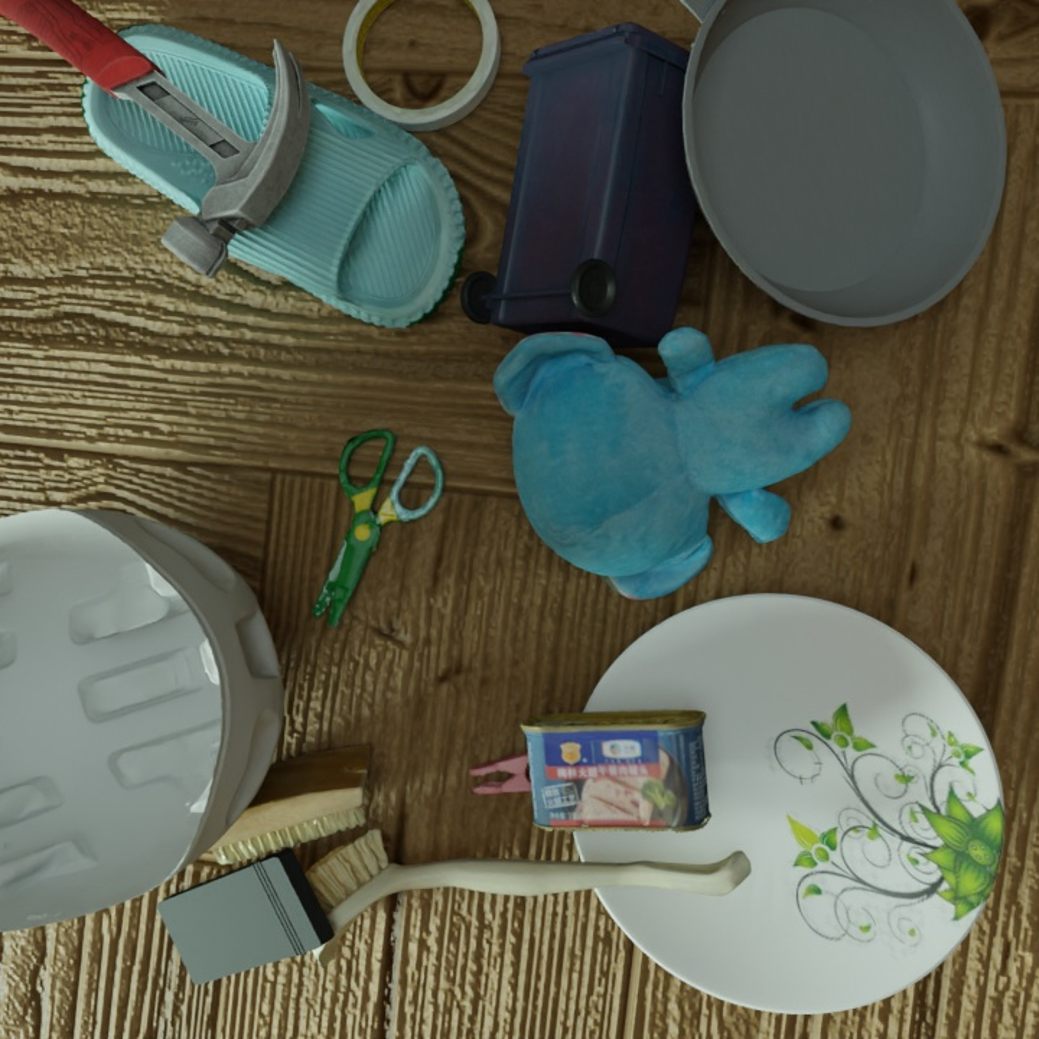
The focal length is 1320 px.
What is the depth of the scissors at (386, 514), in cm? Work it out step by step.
Opposite edges: (370, 430), (335, 627)
Real size parallel to the image plane ≈ 12.2 cm
Size in the image = √((370 - 335)² + (627 - 430)²) = 200 px
Distance from the camera = focal length × real size / size in the image = 1320 × 12.2 / 200 = 80.5 cm
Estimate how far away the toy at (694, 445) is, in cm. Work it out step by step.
Opposite edges: (507, 414), (851, 414)
Real size parallel to the image plane ≈ 18.8 cm
Size in the image = 851 - 507 = 344 px
Distance from the camera = focal length × real size / size in the image = 1320 × 18.8 / 344 = 72.1 cm
